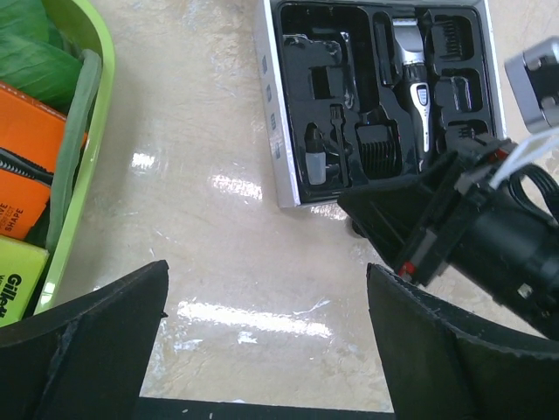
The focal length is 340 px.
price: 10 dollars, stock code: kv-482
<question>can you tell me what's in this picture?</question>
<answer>a robot's wrist camera looks down at a shiny, pale surface with an open grooming kit in a molded black insert, a green basket holding packages, and a black robot arm reaching in from the right.</answer>
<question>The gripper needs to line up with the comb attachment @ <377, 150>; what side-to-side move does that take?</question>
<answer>right 10.9 cm</answer>
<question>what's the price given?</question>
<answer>the price given is 10 dollars.</answer>
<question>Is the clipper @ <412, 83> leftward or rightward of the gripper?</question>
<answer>right</answer>
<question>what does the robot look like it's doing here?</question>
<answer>it seems to be handling or packing the grooming kit, with a black robot arm reaching over its open box.</answer>
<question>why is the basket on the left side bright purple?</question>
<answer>the basket on the left isn't purple, it's green.</answer>
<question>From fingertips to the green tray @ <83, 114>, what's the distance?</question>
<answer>17.0 cm</answer>
